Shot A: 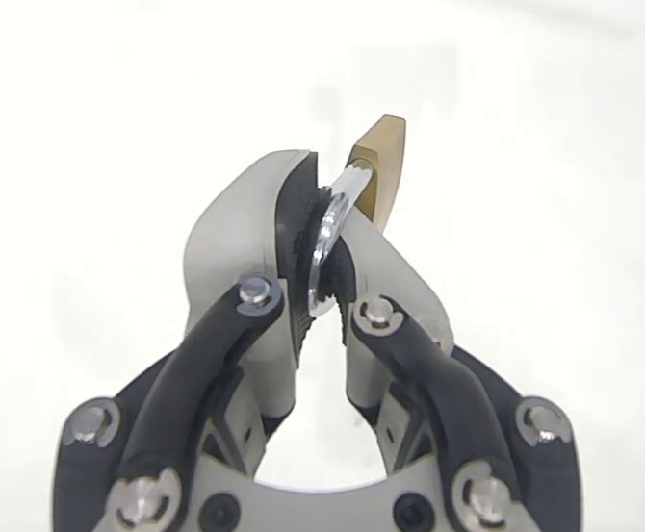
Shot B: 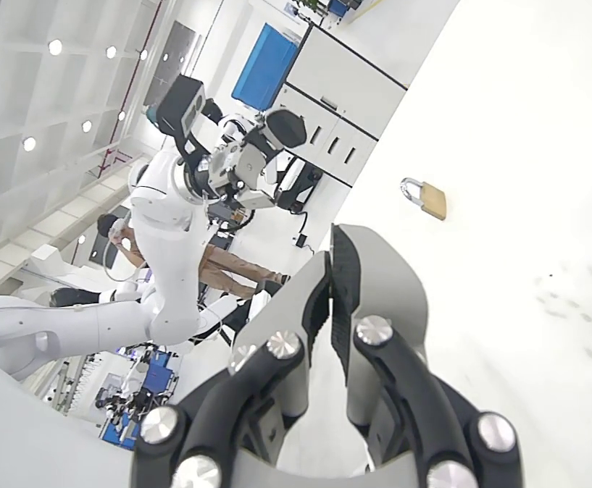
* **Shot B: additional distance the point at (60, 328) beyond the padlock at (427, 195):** 17.4 centimetres
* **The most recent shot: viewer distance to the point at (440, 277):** 36.9 centimetres
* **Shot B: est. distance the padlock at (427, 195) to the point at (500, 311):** 18.3 centimetres
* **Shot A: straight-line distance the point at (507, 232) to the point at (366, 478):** 16.0 centimetres
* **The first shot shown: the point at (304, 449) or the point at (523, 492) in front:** the point at (523, 492)
